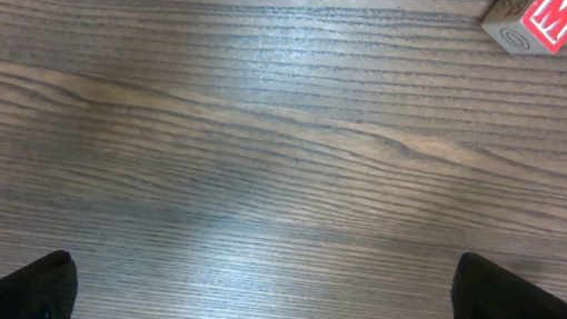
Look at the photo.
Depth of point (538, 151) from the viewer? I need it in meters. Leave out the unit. 0.255
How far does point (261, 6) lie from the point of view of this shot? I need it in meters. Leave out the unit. 0.196
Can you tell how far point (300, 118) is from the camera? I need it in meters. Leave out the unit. 0.218
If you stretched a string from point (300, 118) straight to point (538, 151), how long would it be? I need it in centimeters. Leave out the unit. 16.8
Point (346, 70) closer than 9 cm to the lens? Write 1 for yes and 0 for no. 0
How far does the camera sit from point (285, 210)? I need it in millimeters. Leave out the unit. 233
